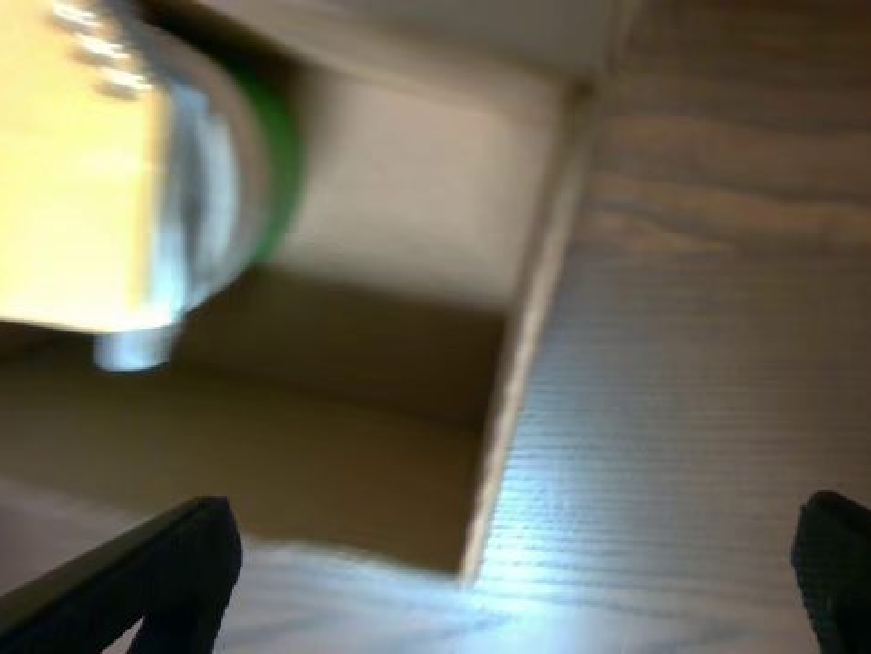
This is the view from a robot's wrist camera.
Question: Is the box at pixel column 329, row 407 inside 4 inches of the manipulator's finger tips?
Answer: Nope.

